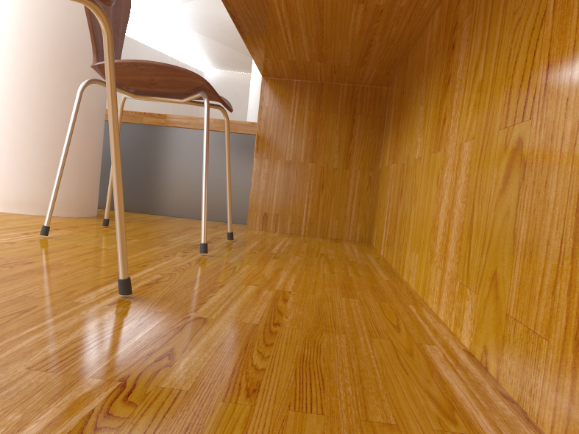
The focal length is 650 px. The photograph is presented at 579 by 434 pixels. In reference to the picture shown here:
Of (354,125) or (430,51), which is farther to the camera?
(354,125)

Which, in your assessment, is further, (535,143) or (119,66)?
(119,66)

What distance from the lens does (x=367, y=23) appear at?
1.49 metres

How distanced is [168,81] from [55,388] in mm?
1082

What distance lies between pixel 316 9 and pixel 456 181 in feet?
2.12

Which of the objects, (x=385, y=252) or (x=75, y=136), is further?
(x=75, y=136)

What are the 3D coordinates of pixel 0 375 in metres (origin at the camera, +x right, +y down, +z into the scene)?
(-0.22, 0.12, 0.49)

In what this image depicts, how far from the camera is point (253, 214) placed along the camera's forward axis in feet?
7.79

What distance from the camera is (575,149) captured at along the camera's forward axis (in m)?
0.51

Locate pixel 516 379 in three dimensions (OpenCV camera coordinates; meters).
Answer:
(0.20, 0.14, 0.58)

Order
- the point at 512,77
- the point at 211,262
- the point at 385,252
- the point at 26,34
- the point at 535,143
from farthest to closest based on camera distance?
the point at 26,34
the point at 385,252
the point at 211,262
the point at 512,77
the point at 535,143

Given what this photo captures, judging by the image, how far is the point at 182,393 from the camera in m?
0.49

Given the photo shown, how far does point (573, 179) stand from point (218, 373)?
324mm

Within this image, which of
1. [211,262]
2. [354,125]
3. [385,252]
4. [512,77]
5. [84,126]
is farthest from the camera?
[354,125]

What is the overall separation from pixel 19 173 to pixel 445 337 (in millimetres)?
1578

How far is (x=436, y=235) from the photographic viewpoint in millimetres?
1052

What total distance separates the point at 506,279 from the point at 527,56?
22 cm

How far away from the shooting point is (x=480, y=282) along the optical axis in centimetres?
75

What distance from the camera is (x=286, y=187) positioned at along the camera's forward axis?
2.36 metres

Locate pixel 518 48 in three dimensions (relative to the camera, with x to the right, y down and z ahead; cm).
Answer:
(24, -18, 70)

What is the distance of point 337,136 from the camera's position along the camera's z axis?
2347 mm

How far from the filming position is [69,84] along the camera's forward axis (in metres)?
2.03

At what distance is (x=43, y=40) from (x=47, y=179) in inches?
16.6
